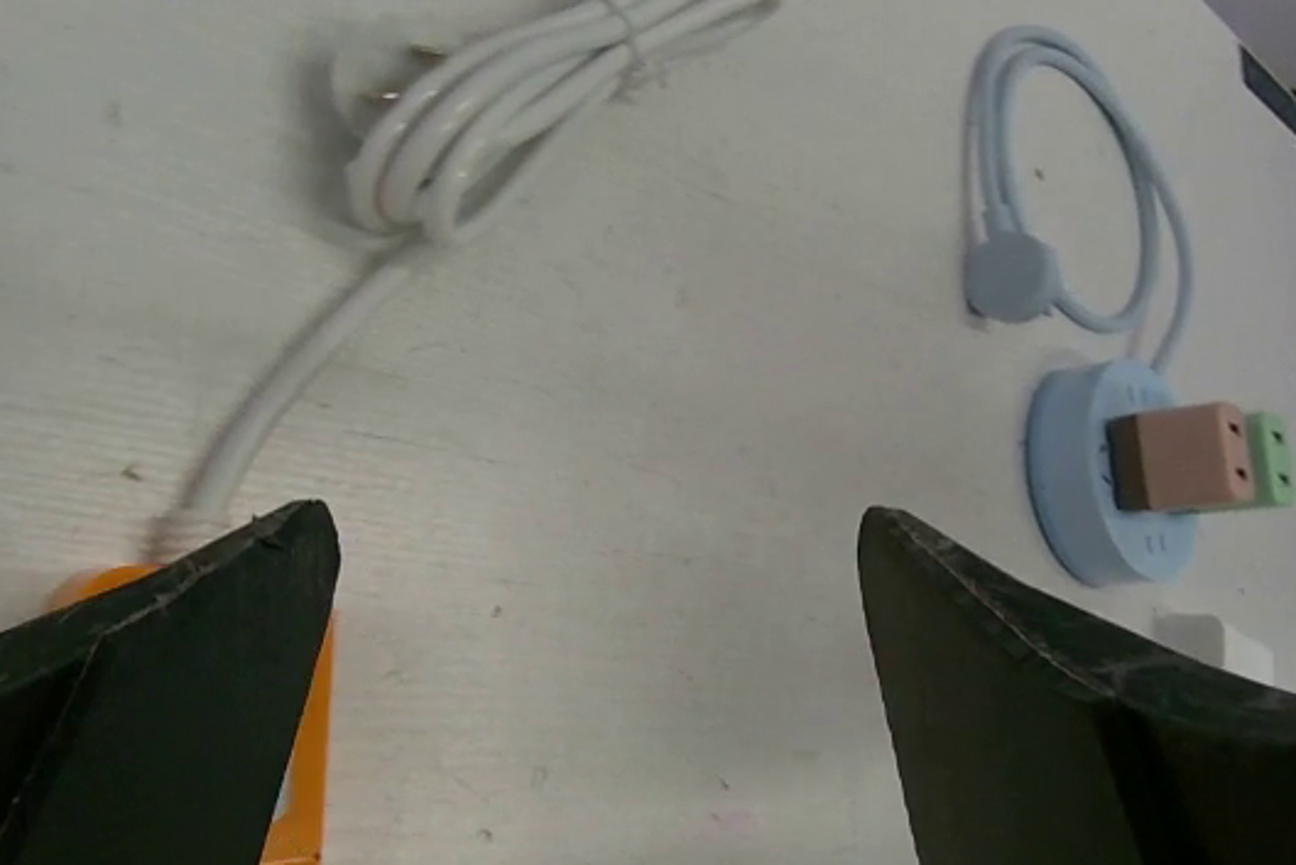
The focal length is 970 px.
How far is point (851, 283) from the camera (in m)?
0.366
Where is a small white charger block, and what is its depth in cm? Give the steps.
Location: (1194, 633)
Edge pixels: (1155, 618), (1275, 666)
Apparent size = √((1275 - 1155)² + (666 - 618)²) = 129 px
Actual size ≈ 6.5 cm
Depth = focal length × actual size / apparent size = 970 × 6.5 / 129 = 48.9 cm
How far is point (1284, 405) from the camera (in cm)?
62.3
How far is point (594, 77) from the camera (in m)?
0.261
